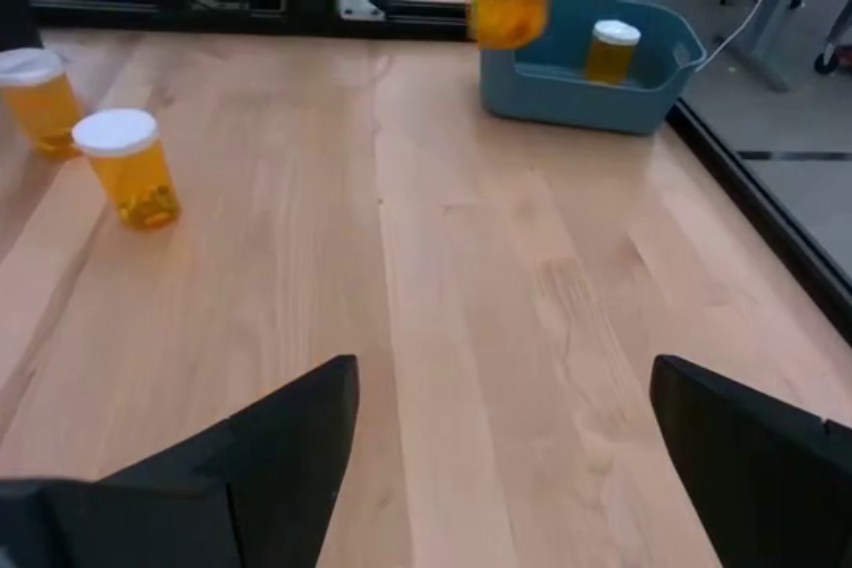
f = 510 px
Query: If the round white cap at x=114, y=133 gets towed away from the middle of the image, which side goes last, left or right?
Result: right
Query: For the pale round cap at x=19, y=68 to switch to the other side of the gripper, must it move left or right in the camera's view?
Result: right
